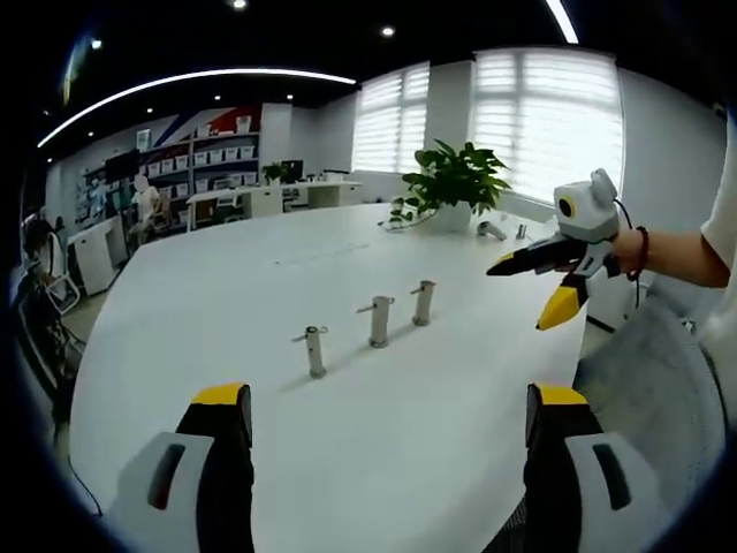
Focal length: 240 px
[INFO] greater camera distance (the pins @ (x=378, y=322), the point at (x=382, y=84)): the point at (x=382, y=84)
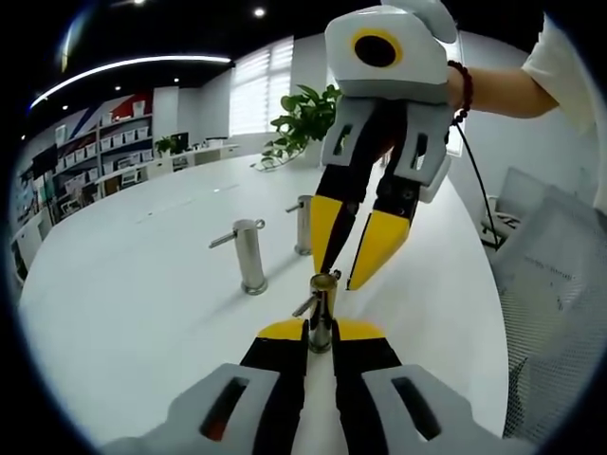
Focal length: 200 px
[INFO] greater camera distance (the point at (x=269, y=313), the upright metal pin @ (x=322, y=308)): the point at (x=269, y=313)
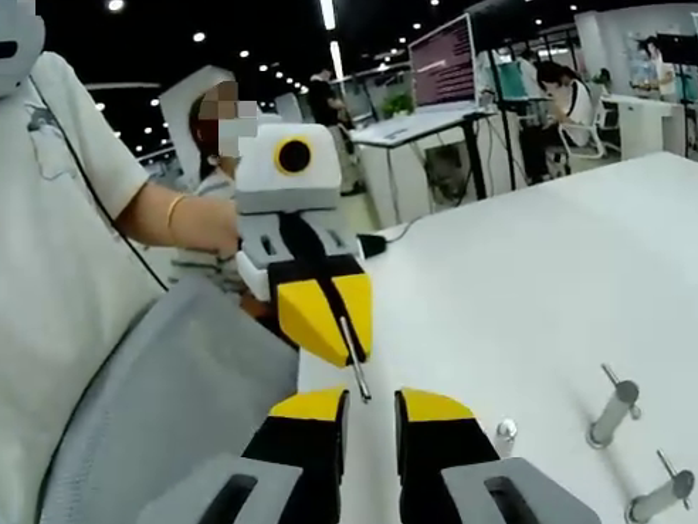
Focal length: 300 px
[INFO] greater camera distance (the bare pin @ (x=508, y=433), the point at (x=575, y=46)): the point at (x=575, y=46)
